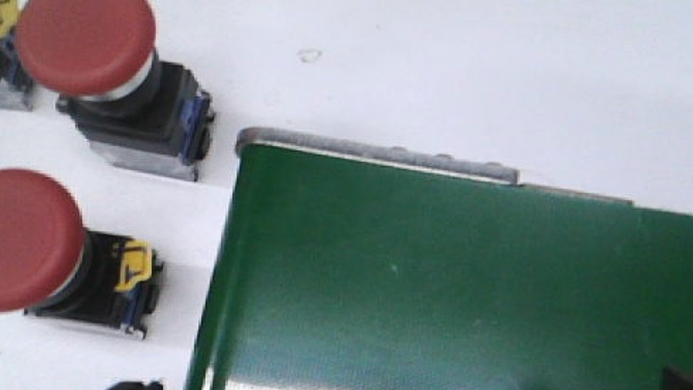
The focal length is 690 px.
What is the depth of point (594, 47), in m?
0.28
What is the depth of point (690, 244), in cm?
19.1
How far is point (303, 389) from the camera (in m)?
0.18
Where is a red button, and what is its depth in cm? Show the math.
Pixel: (20, 234)
Edges: (20, 169), (20, 308)
Apparent size = 308 - 169 = 139 px
Actual size ≈ 3.7 cm
Distance = focal length · actual size / apparent size = 690 · 3.7 / 139 = 18.4 cm
